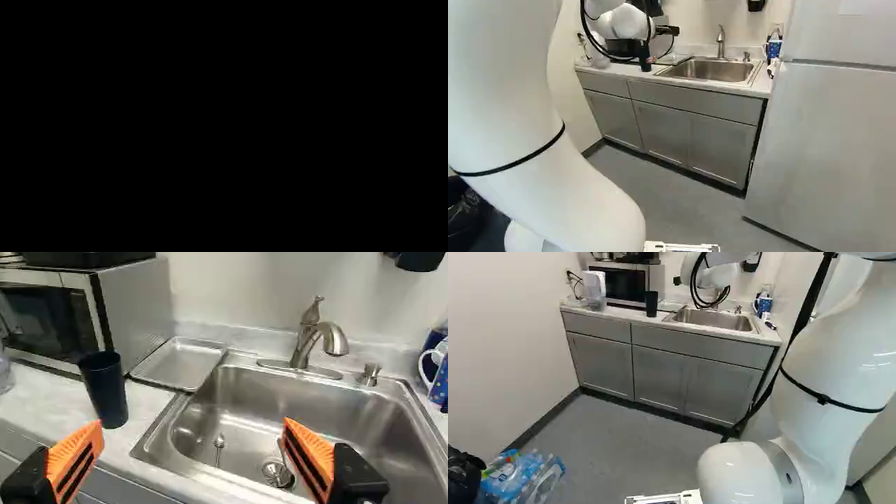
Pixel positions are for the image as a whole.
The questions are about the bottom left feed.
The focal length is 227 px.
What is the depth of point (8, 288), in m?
0.62
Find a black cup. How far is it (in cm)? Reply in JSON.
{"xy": [104, 389], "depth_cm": 47.5}
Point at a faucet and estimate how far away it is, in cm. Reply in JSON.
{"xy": [312, 337], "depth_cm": 62.2}
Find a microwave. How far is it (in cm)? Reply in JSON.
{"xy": [38, 317], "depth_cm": 62.8}
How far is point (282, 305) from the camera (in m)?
0.77
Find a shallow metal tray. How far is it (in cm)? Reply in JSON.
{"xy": [179, 365], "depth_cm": 78.0}
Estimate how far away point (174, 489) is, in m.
0.42
